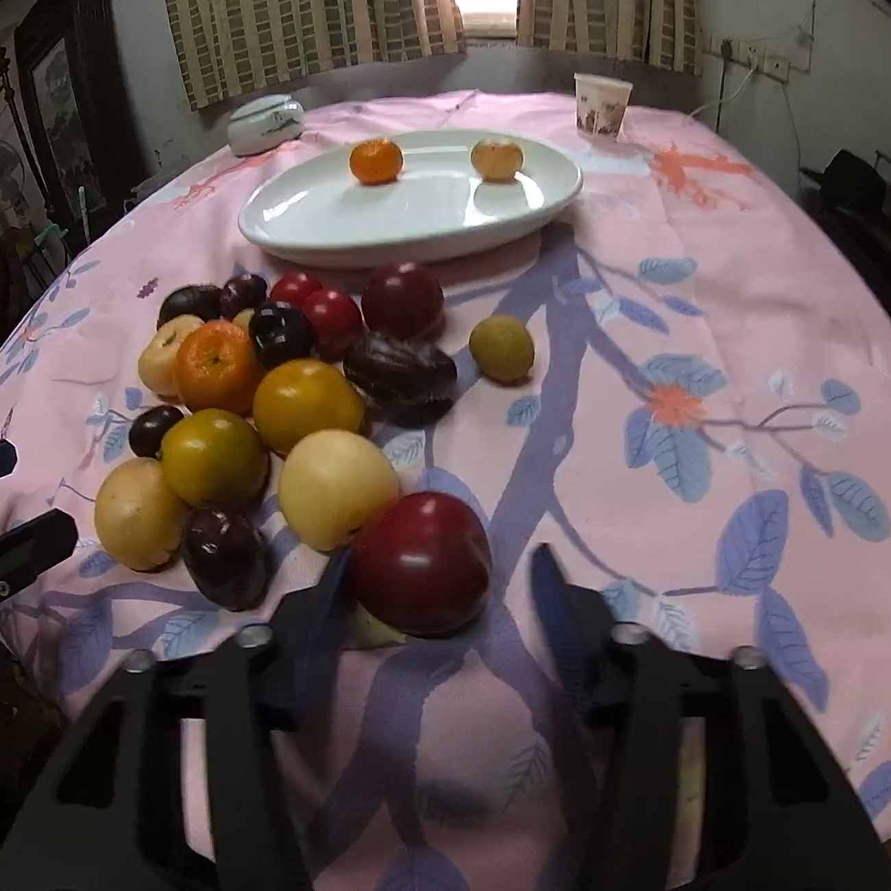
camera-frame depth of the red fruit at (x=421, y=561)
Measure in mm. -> 102 millimetres.
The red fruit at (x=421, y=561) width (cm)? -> 3.9 centimetres
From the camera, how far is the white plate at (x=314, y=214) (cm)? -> It's about 28.6 centimetres away.
